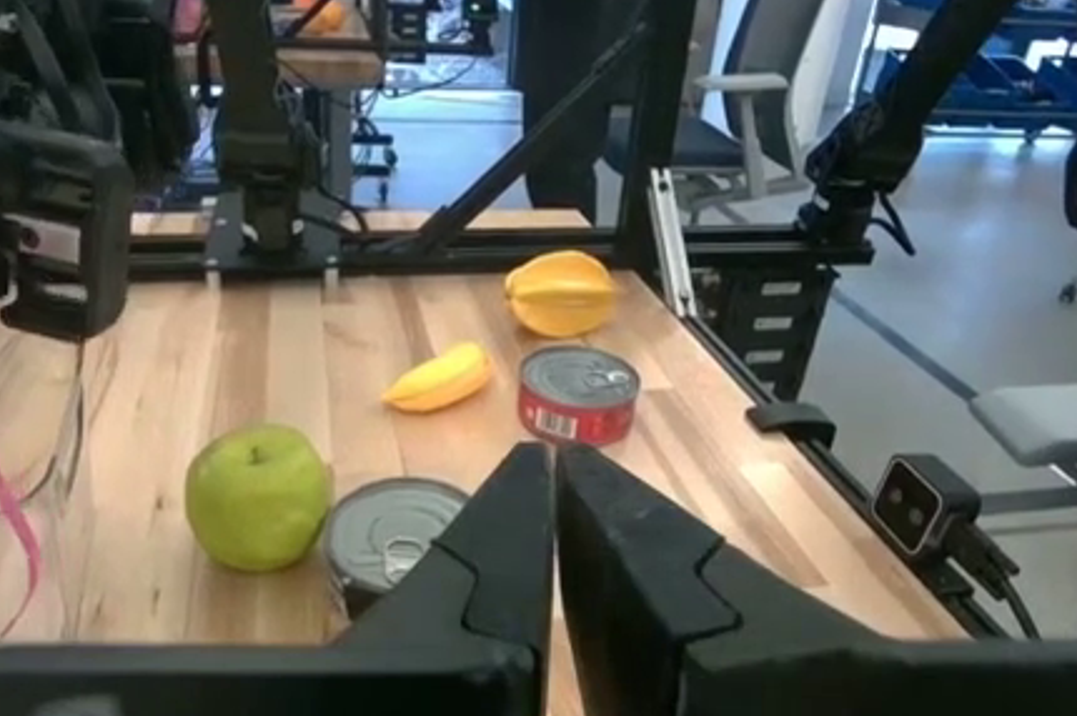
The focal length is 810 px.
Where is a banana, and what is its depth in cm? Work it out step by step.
Position in the image: (449, 376)
Edge pixels: (392, 406), (486, 359)
Span in pixels = sqrt((486 - 392)^2 + (406 - 359)^2) = 105 px
True span: about 7.7 cm
Distance = focal length * true span / span in pixels = 810 * 7.7 / 105 = 59.4 cm
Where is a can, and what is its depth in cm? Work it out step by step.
Position in the image: (577, 379)
Edge pixels: (523, 388), (635, 401)
Span in pixels = sqrt((635 - 523)^2 + (401 - 388)^2) = 113 px
True span: about 7.6 cm
Distance = focal length * true span / span in pixels = 810 * 7.6 / 113 = 54.5 cm
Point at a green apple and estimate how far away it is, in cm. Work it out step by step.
Position in the image: (261, 494)
Edge pixels: (186, 498), (331, 498)
Span in pixels = 331 - 186 = 145 px
True span: about 7.2 cm
Distance = focal length * true span / span in pixels = 810 * 7.2 / 145 = 40.2 cm
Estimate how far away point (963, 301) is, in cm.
284.4
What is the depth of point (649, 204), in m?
0.788
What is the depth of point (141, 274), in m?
0.743
